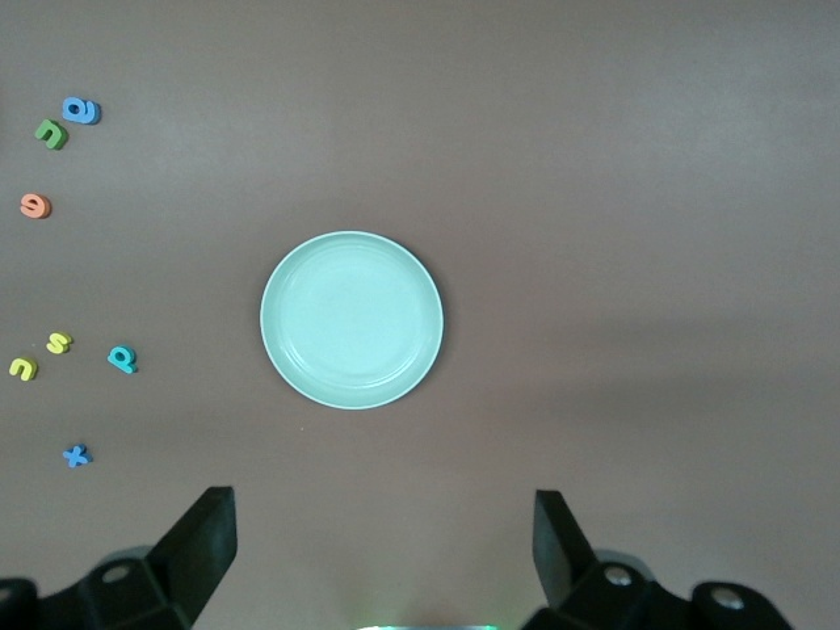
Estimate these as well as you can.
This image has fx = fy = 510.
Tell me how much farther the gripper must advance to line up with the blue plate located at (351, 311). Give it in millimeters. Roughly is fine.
414

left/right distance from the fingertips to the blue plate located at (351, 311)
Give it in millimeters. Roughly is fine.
67 to the left

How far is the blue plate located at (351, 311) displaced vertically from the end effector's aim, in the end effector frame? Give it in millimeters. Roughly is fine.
18 up

